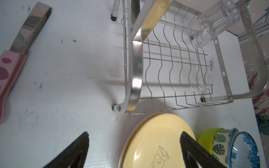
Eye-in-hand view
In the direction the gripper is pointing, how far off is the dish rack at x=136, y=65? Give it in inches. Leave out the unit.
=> 1.3
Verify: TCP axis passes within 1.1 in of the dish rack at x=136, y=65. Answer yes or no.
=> no
